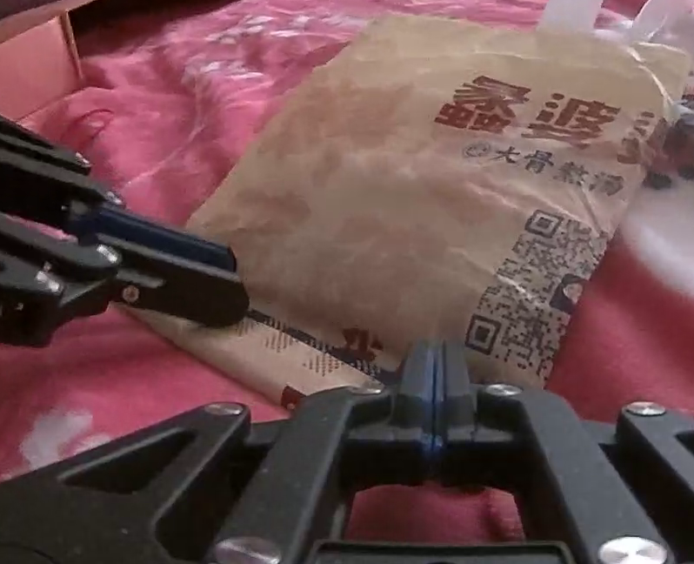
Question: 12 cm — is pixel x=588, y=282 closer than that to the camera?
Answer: nope

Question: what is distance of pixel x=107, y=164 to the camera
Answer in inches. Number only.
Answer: 12.3

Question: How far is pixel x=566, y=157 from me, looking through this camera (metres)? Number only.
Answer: 0.205

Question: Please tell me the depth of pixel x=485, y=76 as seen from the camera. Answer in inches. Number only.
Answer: 9.7

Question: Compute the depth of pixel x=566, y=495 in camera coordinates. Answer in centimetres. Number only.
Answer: 6.9

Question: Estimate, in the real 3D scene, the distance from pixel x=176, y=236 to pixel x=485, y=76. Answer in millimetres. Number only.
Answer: 136

